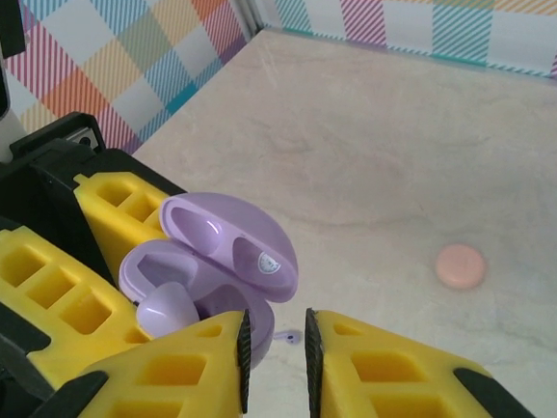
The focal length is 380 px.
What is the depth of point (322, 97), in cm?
65.2
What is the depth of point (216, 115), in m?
0.716
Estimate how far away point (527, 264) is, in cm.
39.5
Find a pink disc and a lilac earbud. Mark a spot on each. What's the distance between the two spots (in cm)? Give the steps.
Pink disc: pixel (461, 264), depth ~ 39.8 cm
Lilac earbud: pixel (293, 336), depth ~ 42.5 cm
Offset across the image ~ 19.6 cm
Depth offset = 42.5 - 39.8 = 2.7 cm
Distance = sqrt(offset across the image**2 + depth offset**2) = sqrt(19.6**2 + 2.7**2) = 19.8 cm
